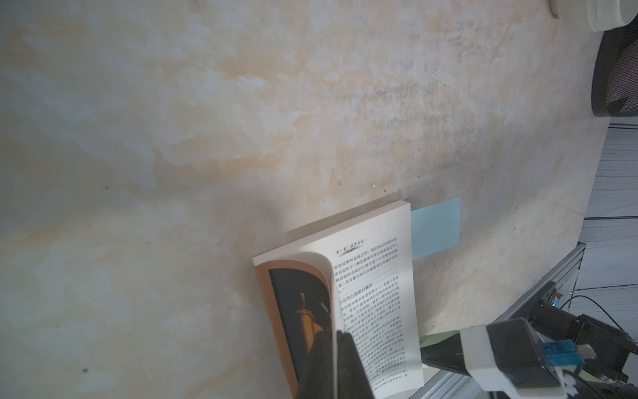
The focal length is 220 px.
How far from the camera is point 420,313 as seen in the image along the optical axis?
0.28 meters

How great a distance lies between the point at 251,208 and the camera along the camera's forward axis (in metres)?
0.15

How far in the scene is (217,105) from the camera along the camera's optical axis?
5.04 inches

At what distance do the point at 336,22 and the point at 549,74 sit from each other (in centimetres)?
34.3

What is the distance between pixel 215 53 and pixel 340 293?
178 mm

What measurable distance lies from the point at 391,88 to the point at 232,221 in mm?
159

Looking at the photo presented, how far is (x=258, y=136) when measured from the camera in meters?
0.14

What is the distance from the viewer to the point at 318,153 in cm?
16.5

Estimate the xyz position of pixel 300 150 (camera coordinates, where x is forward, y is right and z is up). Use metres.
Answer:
(0.158, -0.016, 0.037)

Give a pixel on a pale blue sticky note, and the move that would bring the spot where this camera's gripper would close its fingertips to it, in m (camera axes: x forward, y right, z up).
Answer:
[435,228], offset (0.158, 0.127, 0.027)

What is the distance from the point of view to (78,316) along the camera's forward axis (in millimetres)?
118

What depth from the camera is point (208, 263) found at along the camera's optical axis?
144 millimetres

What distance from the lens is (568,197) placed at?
17.98 inches

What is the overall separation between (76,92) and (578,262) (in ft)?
3.03

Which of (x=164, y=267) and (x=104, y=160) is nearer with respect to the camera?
(x=104, y=160)

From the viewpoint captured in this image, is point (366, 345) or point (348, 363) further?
point (366, 345)

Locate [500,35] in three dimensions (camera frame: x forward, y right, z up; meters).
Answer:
(0.237, 0.188, 0.171)

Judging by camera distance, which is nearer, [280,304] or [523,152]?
[280,304]
